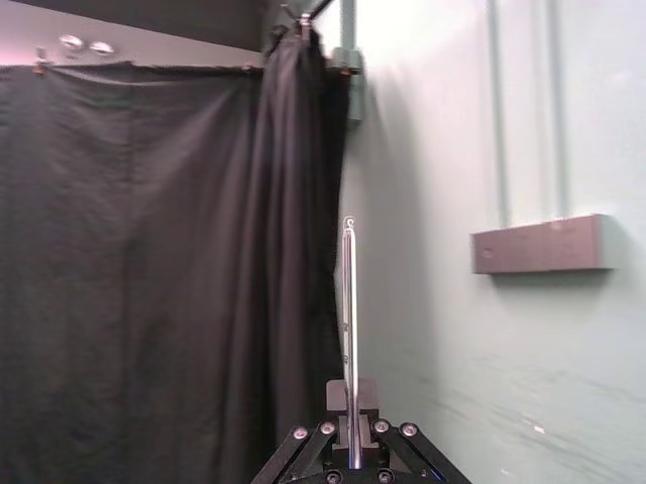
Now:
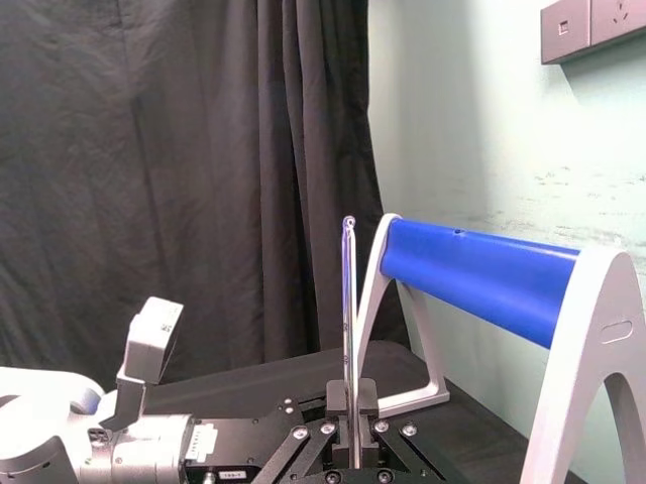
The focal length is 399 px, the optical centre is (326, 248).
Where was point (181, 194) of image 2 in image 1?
[156, 330]
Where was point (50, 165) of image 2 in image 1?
[33, 293]
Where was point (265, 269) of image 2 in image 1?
[229, 416]
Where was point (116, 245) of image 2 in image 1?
[80, 376]
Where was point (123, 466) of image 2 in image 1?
out of view
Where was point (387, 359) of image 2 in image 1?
out of view
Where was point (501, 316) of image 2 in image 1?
out of view
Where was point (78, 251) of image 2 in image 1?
[38, 380]
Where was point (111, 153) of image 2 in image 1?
[96, 287]
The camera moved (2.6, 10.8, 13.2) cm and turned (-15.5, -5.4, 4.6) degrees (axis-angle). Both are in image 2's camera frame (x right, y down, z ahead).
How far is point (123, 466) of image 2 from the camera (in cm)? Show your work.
Same point in image 1: out of view, so can't triangulate
Depth ~ 30.1 cm
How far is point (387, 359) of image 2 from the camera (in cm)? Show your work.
Same point in image 1: out of view, so can't triangulate
Depth ~ 70.7 cm
